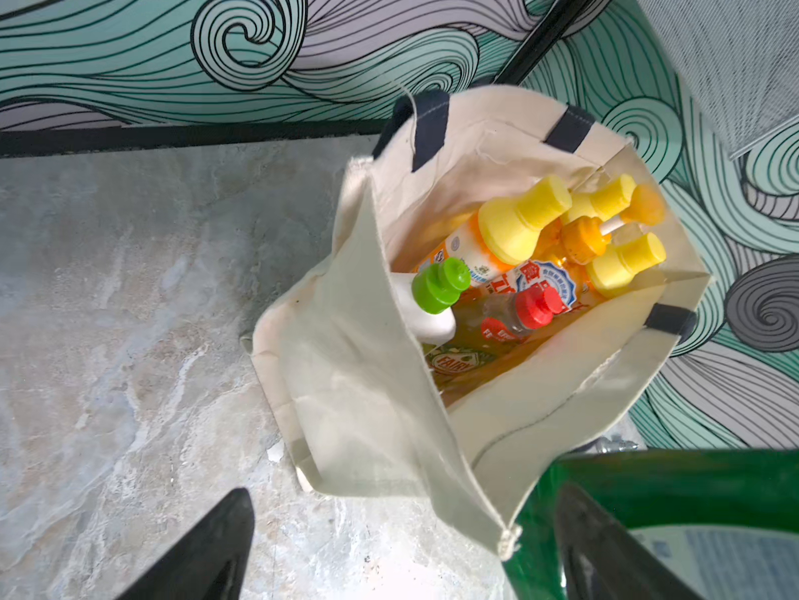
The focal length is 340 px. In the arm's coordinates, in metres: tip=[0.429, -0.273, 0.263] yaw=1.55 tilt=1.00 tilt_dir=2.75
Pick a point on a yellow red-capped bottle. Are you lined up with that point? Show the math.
Yellow red-capped bottle: pixel (491, 324)
Where the gripper would land if lowered straight down: (263, 481)
Gap right in the image ≈ 0.144 m
Gap up in the image ≈ 0.113 m
Image right, in the arm's axes = (cos(yaw), sin(yaw)) = (cos(1.55), sin(1.55)) = (0.021, 1.000)
Image up, in the arm's axes = (-sin(yaw), cos(yaw)) = (-1.000, 0.021)
Move = gap right * image right + gap up * image up = 0.144 * (0.021, 1.000) + 0.113 * (-1.000, 0.021) = (-0.110, 0.146) m
Target = tip + move = (0.429, -0.273) + (-0.110, 0.146) = (0.319, -0.127) m
Length of the move = sqrt((-0.110)^2 + 0.146^2) = 0.183 m
Lined up (within 0.02 m)? 0.183 >= 0.02, so no
